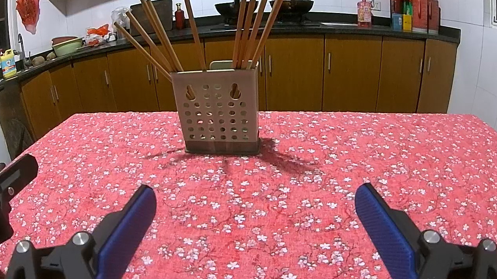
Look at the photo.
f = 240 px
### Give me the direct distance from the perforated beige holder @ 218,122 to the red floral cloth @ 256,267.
231mm.

